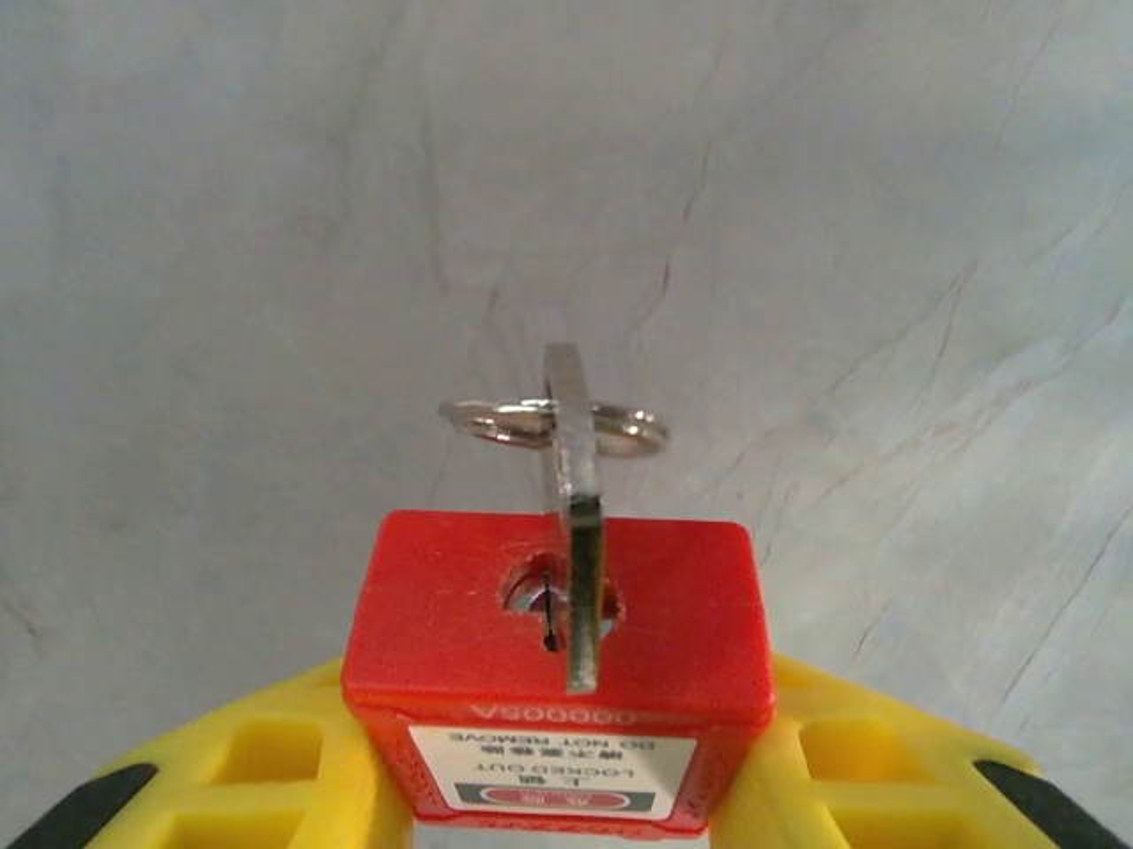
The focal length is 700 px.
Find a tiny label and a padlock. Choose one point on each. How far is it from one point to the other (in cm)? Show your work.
Tiny label: at (508, 770), depth ≈ 6.2 cm
Padlock: at (572, 741), depth ≈ 6.8 cm
Offset in the image plane ≈ 0.6 cm
Depth offset = 6.8 - 6.2 = 0.6 cm
Straight-line distance = √(offset in the image plane² + depth offset²) = √(0.6² + 0.6²) = 0.8 cm
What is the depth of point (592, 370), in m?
0.215
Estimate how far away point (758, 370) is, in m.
0.207
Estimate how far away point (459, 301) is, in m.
0.224
